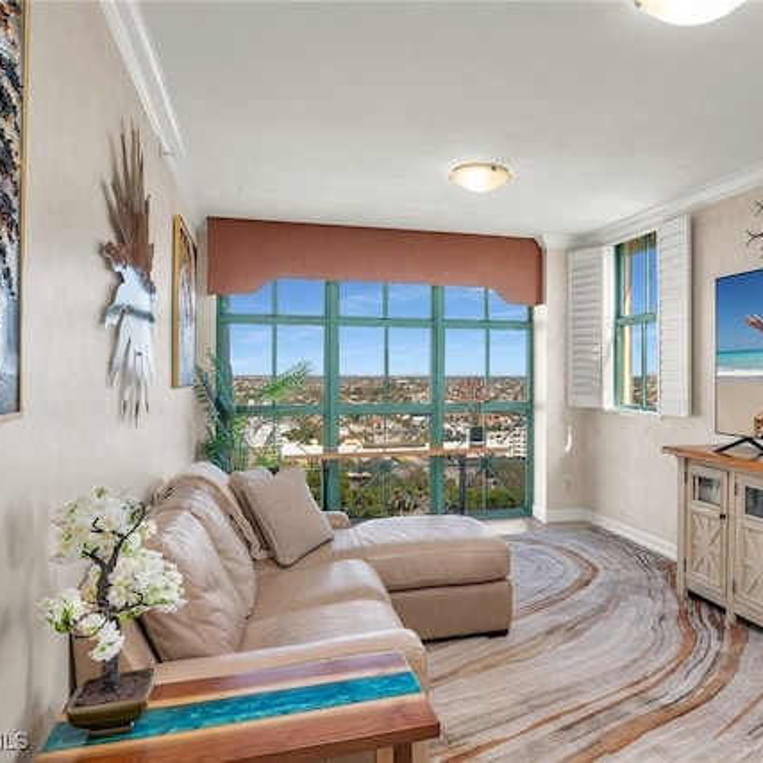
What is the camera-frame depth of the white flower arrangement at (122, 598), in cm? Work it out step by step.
Edges: (70, 502), (176, 611)
Actual span parallel to the image plane ~ 30.9 cm
Apparent span = sqrt((176 - 70)**2 + (611 - 502)**2) = 152 px
Focal length ~ 640 px
Depth = focal length * actual span / apparent span = 640 * 30.9 / 152 = 130.1 cm
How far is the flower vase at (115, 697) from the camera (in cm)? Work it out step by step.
Edges: (141, 668), (93, 737)
Actual span parallel to the image plane ~ 16.5 cm
Apparent span = sqrt((141 - 93)**2 + (737 - 668)**2) = 84 px
Depth = focal length * actual span / apparent span = 640 * 16.5 / 84 = 125.7 cm
